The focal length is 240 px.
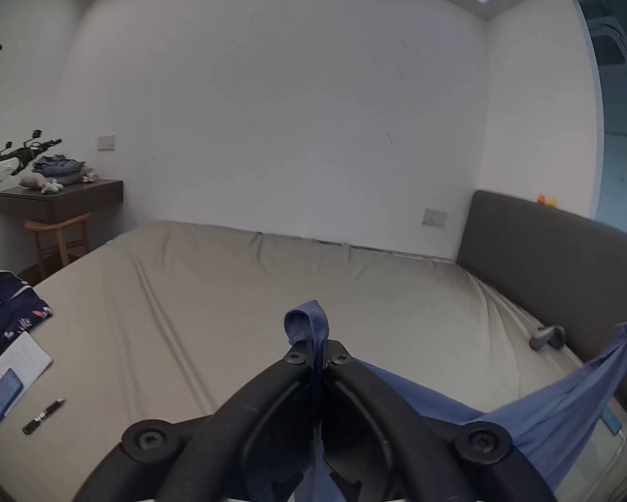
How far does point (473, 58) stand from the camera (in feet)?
3.155

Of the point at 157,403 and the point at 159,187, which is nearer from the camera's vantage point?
the point at 157,403

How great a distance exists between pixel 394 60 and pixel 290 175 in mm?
908

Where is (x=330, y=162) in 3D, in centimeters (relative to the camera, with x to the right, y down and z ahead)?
(9.0, -47.1, 120.3)

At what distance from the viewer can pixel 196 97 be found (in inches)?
40.18

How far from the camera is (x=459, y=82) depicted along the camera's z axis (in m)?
1.033

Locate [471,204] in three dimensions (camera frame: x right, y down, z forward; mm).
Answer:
(1012, -287, 1277)

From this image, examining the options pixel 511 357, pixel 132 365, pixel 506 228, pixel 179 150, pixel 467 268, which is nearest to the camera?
pixel 132 365

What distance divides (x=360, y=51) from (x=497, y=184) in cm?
110.4

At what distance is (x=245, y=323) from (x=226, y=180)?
885mm

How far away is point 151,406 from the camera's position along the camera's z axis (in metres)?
0.303

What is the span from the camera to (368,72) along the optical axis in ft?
3.364

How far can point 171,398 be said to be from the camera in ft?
1.107

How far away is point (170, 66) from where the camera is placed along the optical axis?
3.031 ft

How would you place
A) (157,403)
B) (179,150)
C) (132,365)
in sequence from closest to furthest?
(157,403) < (132,365) < (179,150)

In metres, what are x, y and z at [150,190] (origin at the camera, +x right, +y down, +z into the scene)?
(-0.992, -0.358, 1.186)

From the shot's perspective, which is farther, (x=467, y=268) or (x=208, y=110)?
(x=467, y=268)

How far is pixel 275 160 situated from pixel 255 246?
0.465 meters

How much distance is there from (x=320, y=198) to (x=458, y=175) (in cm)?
88.5

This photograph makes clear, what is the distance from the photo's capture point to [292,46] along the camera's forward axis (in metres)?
0.954

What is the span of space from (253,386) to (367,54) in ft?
4.863

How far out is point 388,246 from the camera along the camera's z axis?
4.551 feet

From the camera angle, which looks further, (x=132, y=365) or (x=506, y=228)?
(x=506, y=228)
